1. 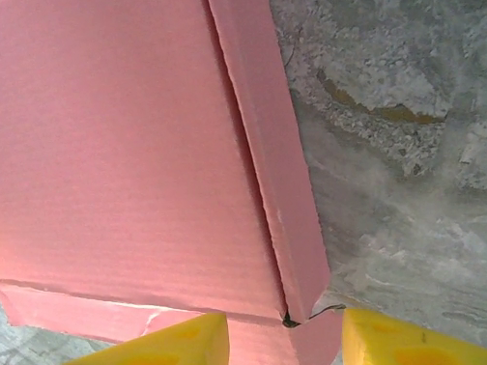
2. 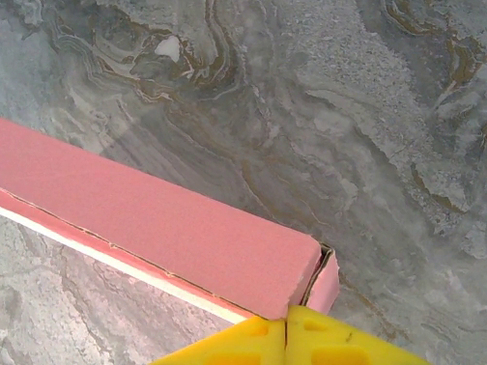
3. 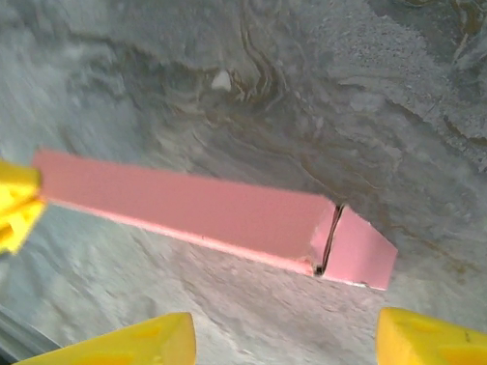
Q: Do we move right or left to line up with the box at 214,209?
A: left
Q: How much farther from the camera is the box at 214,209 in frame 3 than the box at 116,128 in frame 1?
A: 3.3 centimetres
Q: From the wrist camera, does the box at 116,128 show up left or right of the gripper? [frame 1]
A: left
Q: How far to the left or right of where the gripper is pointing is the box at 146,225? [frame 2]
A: left 3.9 centimetres
